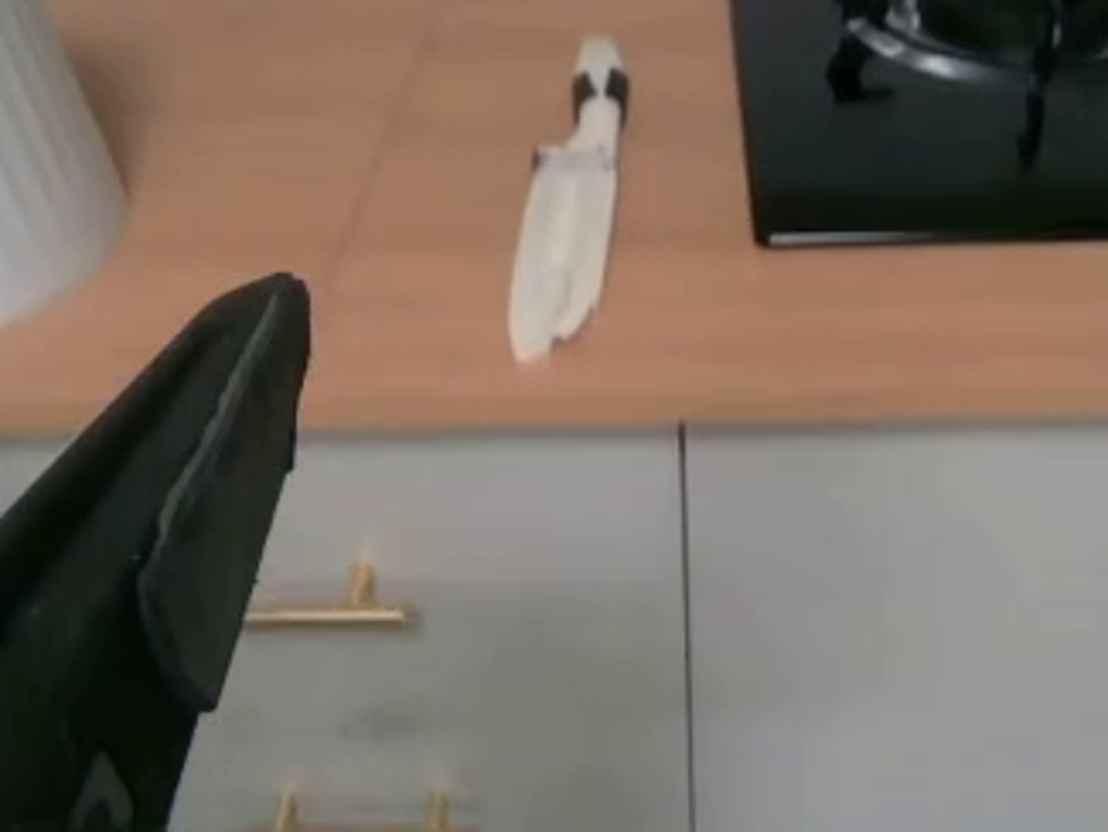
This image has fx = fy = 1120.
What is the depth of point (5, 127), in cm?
46.3
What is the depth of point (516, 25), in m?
0.695
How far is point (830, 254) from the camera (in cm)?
50.7
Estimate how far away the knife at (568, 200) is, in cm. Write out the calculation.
True size: about 4.1 cm
Opposite edges: (531, 194), (615, 208)
Size in pixels = sqrt((615 - 531)^2 + (208 - 194)^2) = 85 px
Distance from the camera = focal length * true size / size in pixels = 1120 * 4.1 / 85 = 54.0 cm
